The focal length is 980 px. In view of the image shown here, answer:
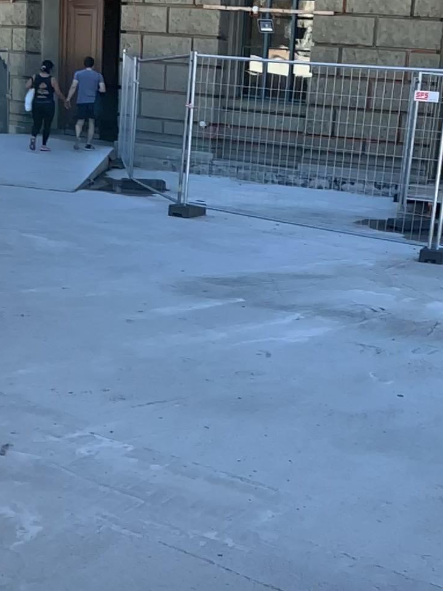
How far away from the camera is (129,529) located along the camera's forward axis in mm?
3118

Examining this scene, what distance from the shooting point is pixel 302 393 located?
187 inches

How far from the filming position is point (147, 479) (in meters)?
3.56

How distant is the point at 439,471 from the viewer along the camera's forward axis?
3857 mm

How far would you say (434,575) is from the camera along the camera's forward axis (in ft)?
9.64

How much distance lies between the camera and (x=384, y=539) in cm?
318

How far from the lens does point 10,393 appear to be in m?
4.44

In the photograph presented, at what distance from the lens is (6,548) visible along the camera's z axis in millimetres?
2943

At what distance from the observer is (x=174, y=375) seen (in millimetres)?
4916
